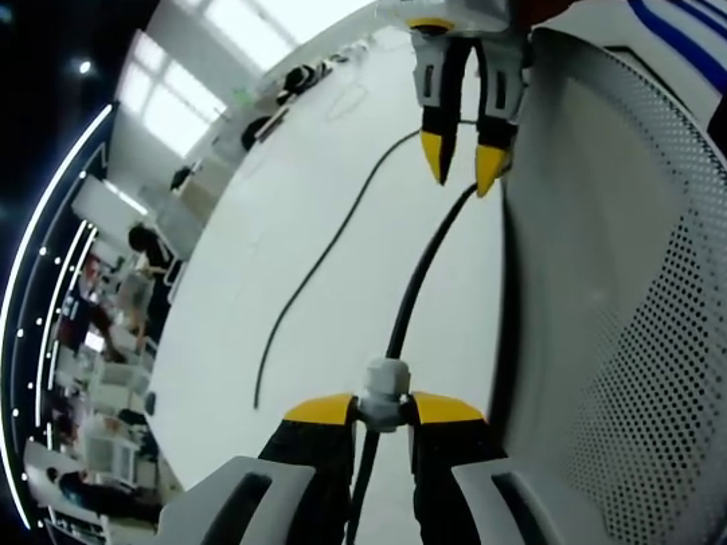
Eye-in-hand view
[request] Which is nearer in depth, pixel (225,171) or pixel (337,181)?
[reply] Pixel (337,181).
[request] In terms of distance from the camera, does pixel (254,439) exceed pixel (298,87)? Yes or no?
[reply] No.
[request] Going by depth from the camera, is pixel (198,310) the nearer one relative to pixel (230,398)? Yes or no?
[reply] No.
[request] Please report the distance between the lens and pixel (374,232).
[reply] 17.8 inches.
